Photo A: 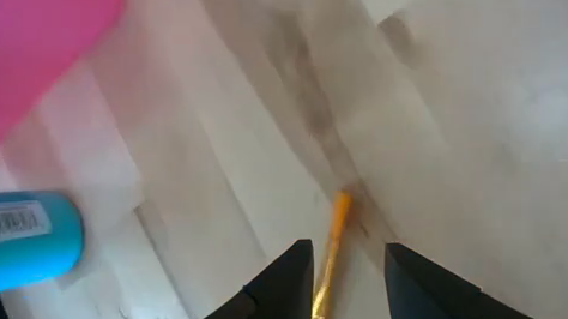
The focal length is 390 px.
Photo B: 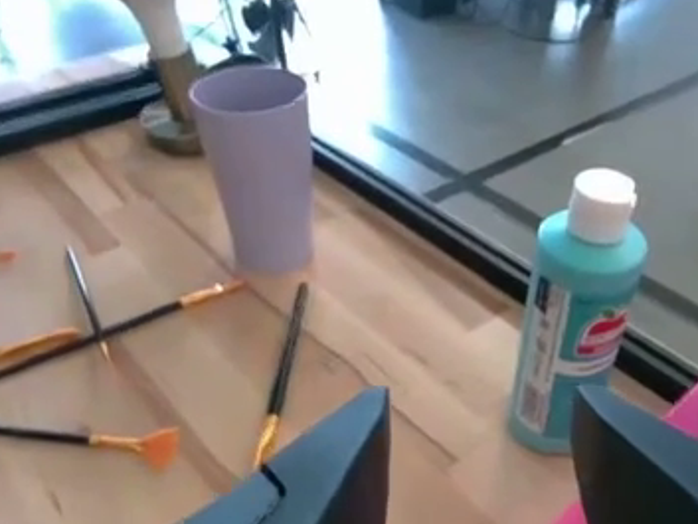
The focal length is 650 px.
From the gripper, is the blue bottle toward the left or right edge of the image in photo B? right
